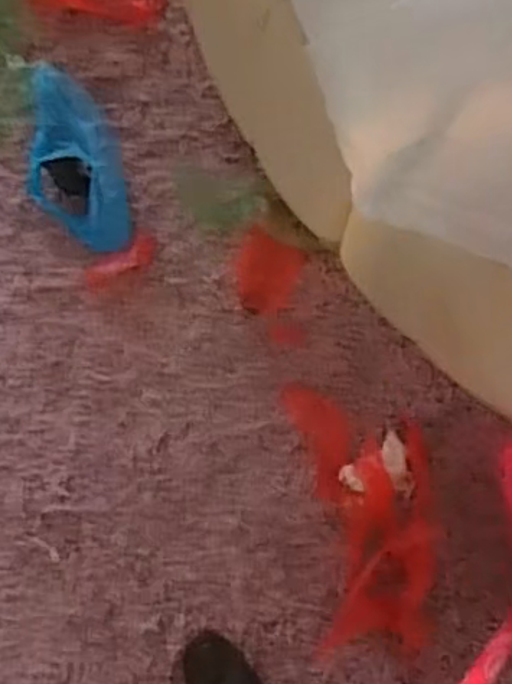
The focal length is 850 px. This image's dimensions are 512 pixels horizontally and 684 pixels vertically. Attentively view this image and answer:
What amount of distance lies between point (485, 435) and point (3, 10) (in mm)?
887

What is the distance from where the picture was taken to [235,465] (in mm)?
1154

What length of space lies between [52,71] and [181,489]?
0.596m

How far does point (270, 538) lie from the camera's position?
3.717 feet

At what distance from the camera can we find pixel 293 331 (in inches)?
46.88

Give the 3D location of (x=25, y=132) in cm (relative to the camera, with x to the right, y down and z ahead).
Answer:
(-31.7, -28.3, 122.6)

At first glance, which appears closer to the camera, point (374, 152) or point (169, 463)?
point (374, 152)

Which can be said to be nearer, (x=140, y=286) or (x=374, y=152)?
(x=374, y=152)

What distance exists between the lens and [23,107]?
4.048 feet

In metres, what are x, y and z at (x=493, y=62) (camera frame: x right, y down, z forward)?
(0.199, -0.230, 0.744)

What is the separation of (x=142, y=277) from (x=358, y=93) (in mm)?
484

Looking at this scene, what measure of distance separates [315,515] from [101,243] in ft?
1.553

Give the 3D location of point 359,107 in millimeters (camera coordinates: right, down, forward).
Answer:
(95, -210, 810)

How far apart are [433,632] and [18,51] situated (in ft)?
3.273

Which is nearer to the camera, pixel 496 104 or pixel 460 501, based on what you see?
pixel 496 104

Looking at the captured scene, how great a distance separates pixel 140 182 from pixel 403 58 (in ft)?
1.788

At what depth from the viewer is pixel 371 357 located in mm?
1187

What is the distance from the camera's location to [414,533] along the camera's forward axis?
111.0 centimetres

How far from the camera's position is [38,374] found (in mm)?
1181

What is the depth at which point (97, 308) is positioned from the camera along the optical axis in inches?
46.96

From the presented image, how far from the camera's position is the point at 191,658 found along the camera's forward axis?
1.099 metres
